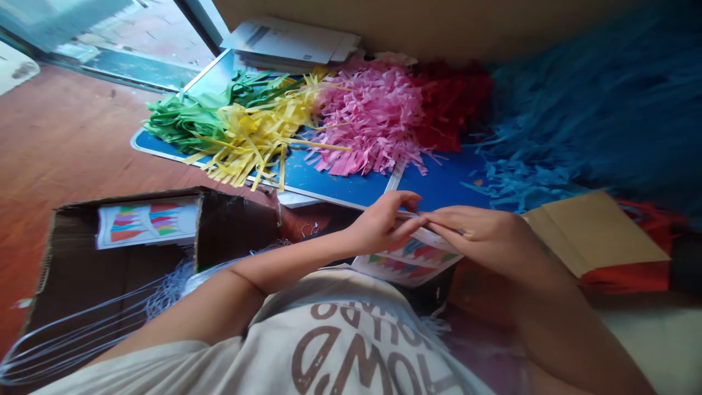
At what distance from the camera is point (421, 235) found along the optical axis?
0.766ft

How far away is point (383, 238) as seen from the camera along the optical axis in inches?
8.34

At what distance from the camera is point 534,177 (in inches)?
15.02

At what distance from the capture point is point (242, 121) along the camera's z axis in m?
0.35

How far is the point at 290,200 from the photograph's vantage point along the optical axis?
829mm

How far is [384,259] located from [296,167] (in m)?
0.31

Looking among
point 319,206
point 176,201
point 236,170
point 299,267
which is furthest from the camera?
point 319,206

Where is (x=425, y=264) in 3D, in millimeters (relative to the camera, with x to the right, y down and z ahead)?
(114, 144, 280)

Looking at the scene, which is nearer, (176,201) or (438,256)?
(438,256)

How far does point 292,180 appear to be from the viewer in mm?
373

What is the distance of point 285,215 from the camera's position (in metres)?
0.87

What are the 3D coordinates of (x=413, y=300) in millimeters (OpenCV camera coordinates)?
(121, 288, 363)

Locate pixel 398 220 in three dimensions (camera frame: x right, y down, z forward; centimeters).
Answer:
(5.8, 4.2, 23.5)

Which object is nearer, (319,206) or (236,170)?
(236,170)

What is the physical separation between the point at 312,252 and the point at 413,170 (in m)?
0.30

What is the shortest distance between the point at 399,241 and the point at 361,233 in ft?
0.16

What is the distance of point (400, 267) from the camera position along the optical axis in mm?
313

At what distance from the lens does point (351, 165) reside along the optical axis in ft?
1.25

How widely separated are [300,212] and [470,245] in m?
0.80

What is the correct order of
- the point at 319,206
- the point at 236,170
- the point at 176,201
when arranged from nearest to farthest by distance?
the point at 236,170 → the point at 176,201 → the point at 319,206

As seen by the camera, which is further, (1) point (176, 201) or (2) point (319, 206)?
(2) point (319, 206)

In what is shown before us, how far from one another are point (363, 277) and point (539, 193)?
0.44m

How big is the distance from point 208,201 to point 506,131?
0.76m
